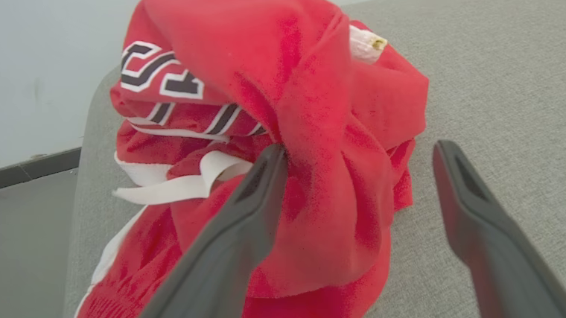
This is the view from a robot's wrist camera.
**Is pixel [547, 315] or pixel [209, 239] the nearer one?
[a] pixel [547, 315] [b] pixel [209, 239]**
[a] pixel [547, 315]

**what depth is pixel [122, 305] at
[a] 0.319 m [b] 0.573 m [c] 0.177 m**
[c] 0.177 m

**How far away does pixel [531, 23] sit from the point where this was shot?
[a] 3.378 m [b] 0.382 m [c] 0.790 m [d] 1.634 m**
[b] 0.382 m

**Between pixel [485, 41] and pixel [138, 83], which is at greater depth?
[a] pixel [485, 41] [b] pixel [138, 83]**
[a] pixel [485, 41]

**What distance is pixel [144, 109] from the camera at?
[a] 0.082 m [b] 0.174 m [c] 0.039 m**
[b] 0.174 m

